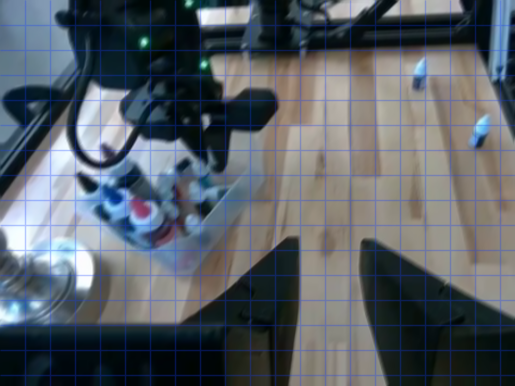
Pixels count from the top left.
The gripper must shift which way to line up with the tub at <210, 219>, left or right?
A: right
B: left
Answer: B: left
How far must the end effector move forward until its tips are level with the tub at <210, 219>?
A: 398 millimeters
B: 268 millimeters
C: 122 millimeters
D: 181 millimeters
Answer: B: 268 millimeters
